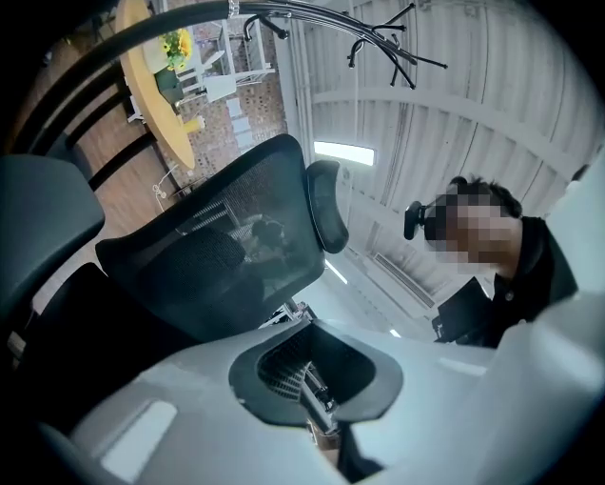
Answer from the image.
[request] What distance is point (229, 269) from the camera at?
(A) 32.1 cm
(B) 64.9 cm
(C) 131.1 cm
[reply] A
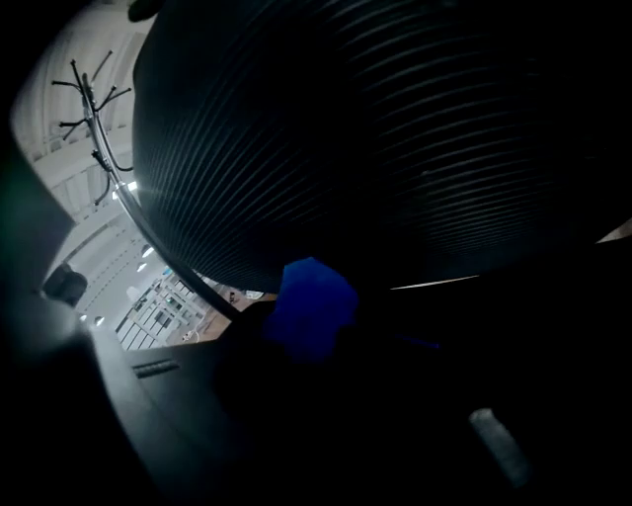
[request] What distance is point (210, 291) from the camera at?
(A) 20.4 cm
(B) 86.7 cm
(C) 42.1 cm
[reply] C
